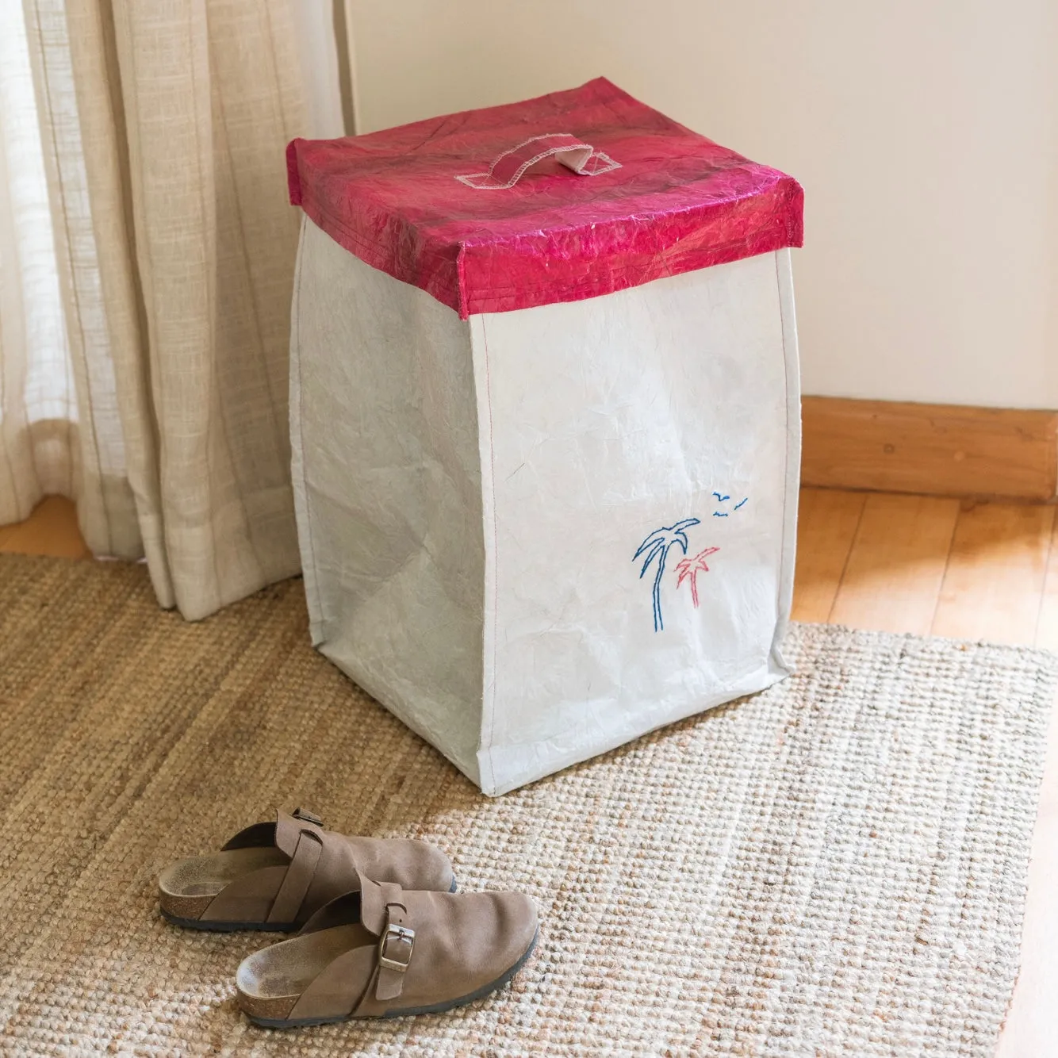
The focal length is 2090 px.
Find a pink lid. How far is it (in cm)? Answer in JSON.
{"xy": [541, 200], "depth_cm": 177.6}
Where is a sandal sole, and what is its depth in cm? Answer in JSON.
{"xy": [241, 925], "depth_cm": 172.1}
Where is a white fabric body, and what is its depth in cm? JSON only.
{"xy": [545, 503], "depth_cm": 176.6}
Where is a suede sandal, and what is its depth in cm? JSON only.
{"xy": [389, 956], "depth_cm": 162.9}
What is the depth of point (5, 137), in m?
2.106
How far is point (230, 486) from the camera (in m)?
2.134
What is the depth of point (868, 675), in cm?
199.7
